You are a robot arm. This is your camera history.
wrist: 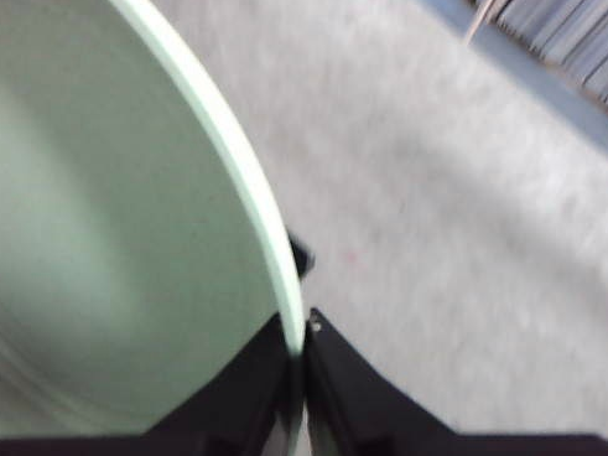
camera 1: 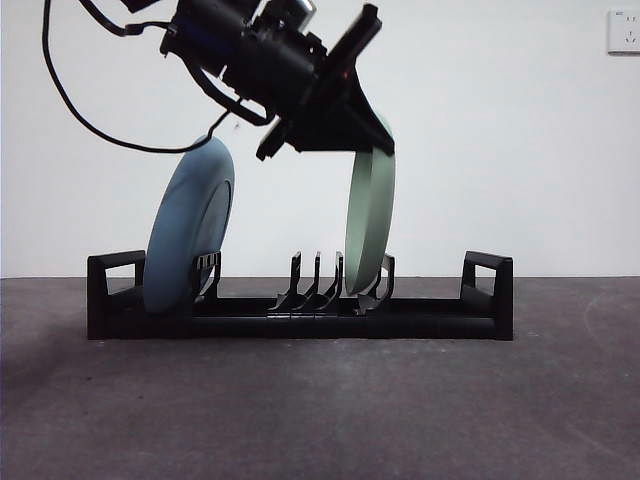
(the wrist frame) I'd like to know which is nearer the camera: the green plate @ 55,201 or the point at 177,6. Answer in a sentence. Comparing the green plate @ 55,201 and the point at 177,6, the smaller distance from the camera belongs to the green plate @ 55,201.
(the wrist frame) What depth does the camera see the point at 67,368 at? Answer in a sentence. The point at 67,368 has a depth from the camera of 7 in.
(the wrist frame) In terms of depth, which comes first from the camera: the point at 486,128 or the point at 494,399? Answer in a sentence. Out of the point at 486,128 and the point at 494,399, closest to the camera is the point at 494,399.
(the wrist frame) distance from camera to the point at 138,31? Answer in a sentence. The point at 138,31 lies at roughly 4 in from the camera.
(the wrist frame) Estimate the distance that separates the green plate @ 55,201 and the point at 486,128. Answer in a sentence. A straight line from the green plate @ 55,201 to the point at 486,128 would be 22 in long.
